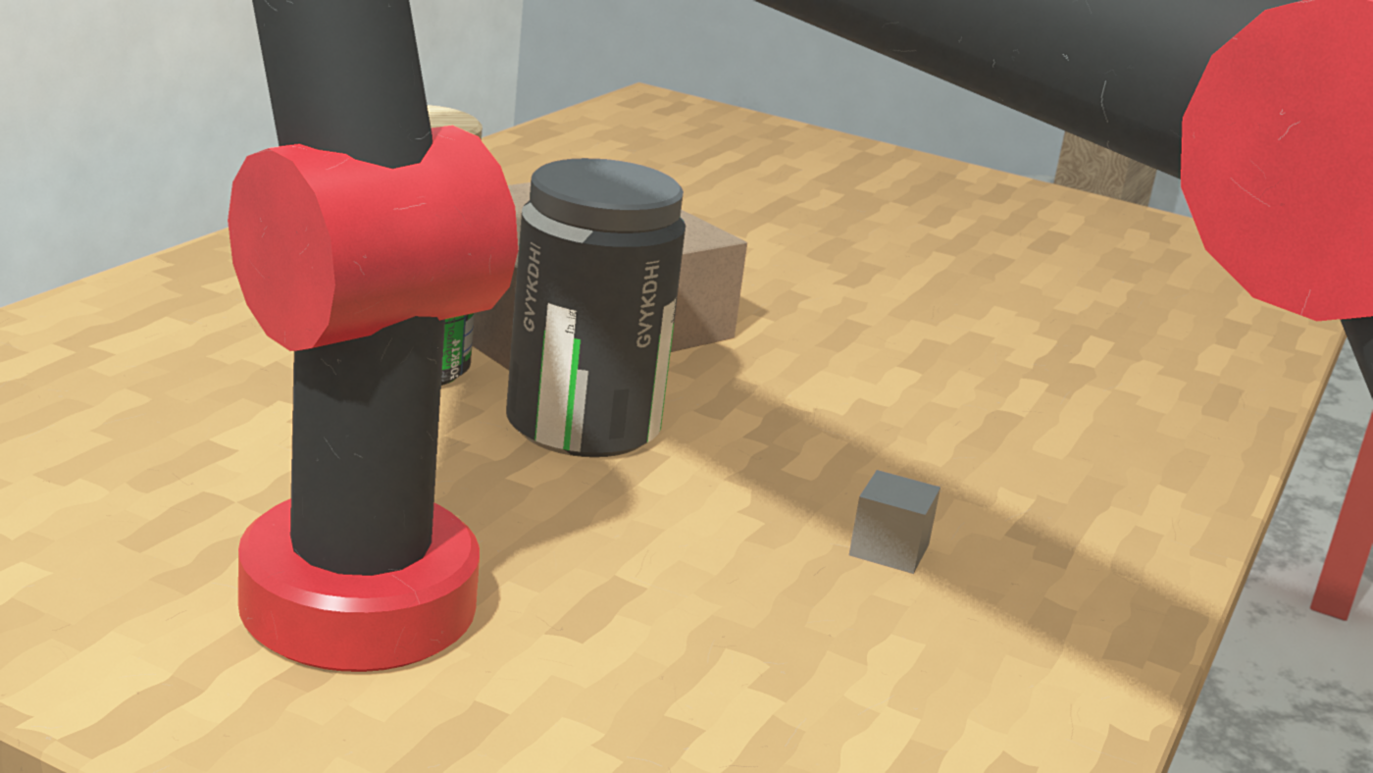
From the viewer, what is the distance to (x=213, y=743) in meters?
0.62

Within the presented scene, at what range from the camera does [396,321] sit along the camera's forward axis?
631mm

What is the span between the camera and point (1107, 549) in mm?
843

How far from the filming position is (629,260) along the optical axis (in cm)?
82.0

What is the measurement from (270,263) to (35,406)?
11.48 inches

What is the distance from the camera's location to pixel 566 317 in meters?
0.83

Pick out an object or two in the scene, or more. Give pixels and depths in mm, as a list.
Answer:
- cube (894, 521): 791 mm

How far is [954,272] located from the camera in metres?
1.20

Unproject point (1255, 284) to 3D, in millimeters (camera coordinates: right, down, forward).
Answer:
(139, -25, 406)

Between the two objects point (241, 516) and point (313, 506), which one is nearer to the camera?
point (313, 506)

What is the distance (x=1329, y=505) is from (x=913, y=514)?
2183 millimetres

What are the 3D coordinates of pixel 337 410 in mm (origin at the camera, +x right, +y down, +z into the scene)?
(-135, 9, 644)

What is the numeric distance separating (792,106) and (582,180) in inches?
128.45

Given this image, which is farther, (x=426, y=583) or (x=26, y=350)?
(x=26, y=350)

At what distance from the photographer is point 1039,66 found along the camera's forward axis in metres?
0.44

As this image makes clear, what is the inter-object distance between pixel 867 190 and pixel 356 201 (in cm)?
81.1

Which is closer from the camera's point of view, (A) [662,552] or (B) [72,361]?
(A) [662,552]

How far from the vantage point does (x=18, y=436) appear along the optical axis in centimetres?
81.9
